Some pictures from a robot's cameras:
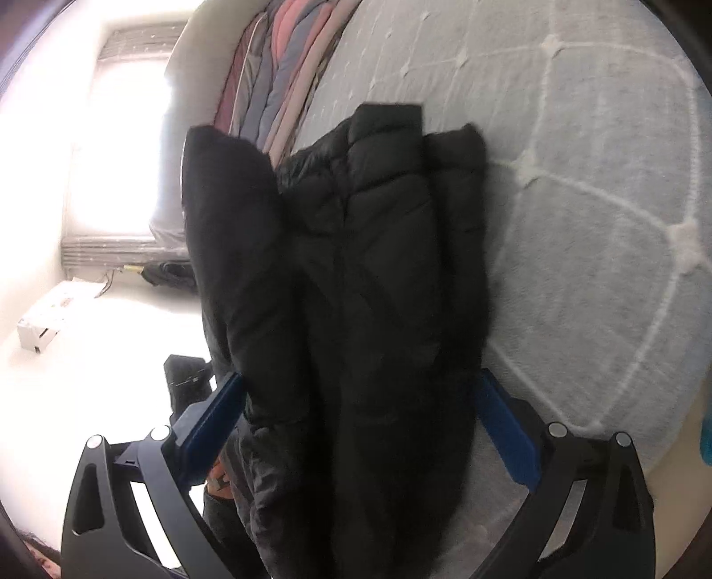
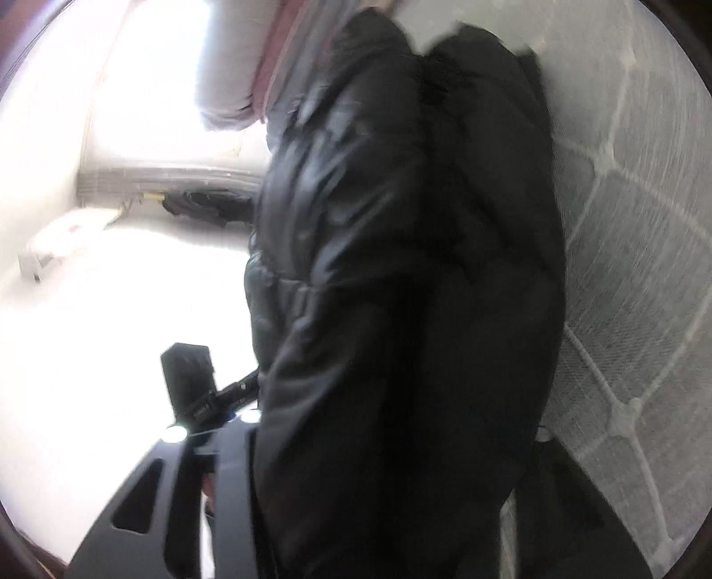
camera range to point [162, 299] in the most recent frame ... 128 cm
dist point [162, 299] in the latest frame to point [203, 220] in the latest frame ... 98 cm
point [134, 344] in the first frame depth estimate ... 147 cm
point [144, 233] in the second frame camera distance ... 161 cm
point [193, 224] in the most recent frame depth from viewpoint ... 192 cm
